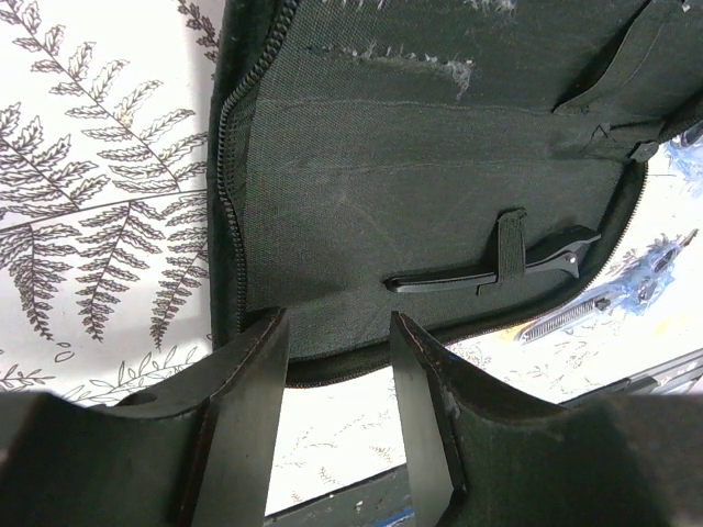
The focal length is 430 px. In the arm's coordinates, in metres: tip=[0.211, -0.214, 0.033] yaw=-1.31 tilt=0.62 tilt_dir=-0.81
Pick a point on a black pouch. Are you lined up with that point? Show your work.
Black pouch: pixel (409, 147)
Where the gripper would land if it went straight down: (323, 302)
Gap right in the picture ≈ 0.032 m
Gap up in the picture ≈ 0.051 m
Picture right, in the arm's axes = (cos(yaw), sin(yaw)) = (cos(-1.31), sin(-1.31)) = (0.258, -0.966)
Picture up, in the arm's axes = (-sin(yaw), cos(yaw)) = (0.966, 0.258)
Move = gap right × picture right + gap up × picture up = 0.032 × (0.258, -0.966) + 0.051 × (0.966, 0.258) = (0.058, -0.018) m
New position = tip + move = (0.211, -0.214) + (0.058, -0.018) = (0.269, -0.232) m
Length of the move = √(0.058² + (-0.018)²) = 0.061 m
Lined up (within 0.02 m)? 0.061 ≥ 0.02, so no
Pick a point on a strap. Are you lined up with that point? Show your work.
Strap: pixel (643, 33)
Where the gripper would land if it went straight down: (323, 302)
Gap right in the picture ≈ 0.115 m
Gap up in the picture ≈ 0.083 m
Picture right, in the arm's axes = (cos(yaw), sin(yaw)) = (cos(-1.31), sin(-1.31)) = (0.258, -0.966)
Picture up, in the arm's axes = (-sin(yaw), cos(yaw)) = (0.966, 0.258)
Move = gap right × picture right + gap up × picture up = 0.115 × (0.258, -0.966) + 0.083 × (0.966, 0.258) = (0.110, -0.090) m
New position = tip + move = (0.211, -0.214) + (0.110, -0.090) = (0.321, -0.304) m
Length of the move = √(0.110² + (-0.090)²) = 0.142 m
Lined up (within 0.02 m)? 0.142 ≥ 0.02, so no
